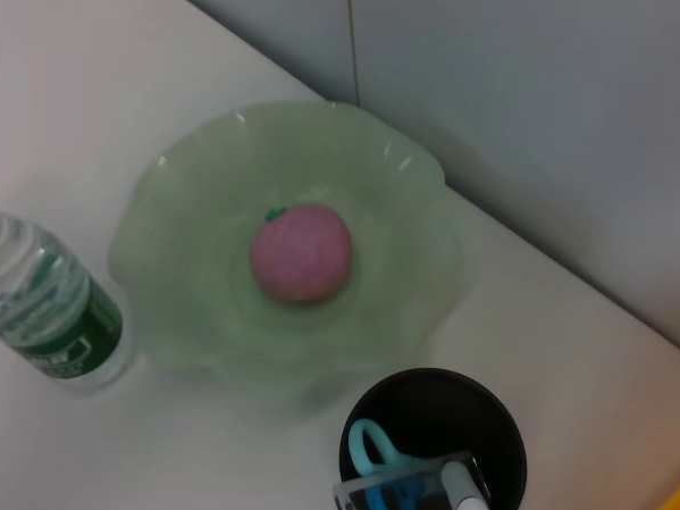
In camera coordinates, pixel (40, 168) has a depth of 21 in.
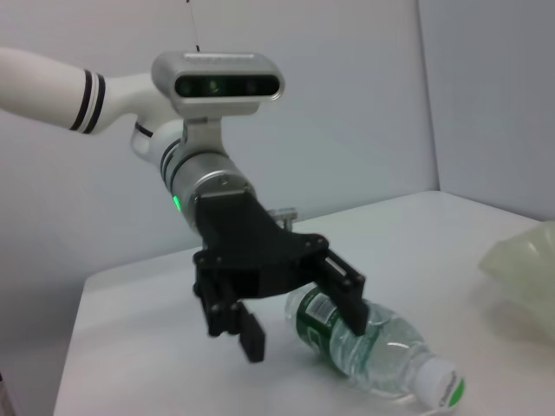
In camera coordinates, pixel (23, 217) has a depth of 30 in.
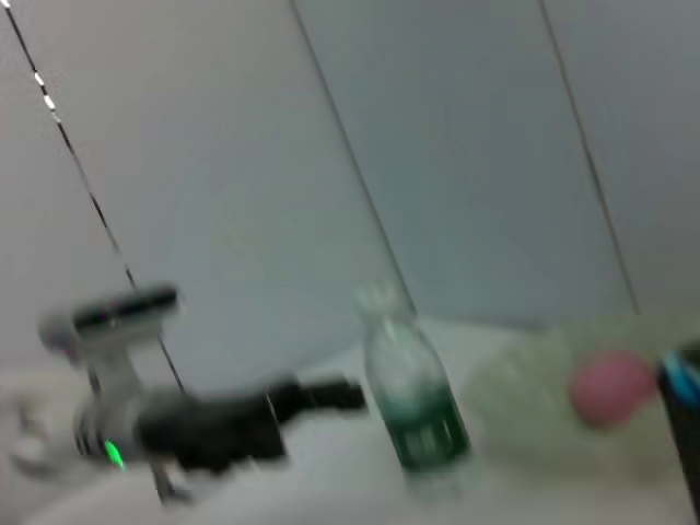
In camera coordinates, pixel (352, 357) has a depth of 39 in.
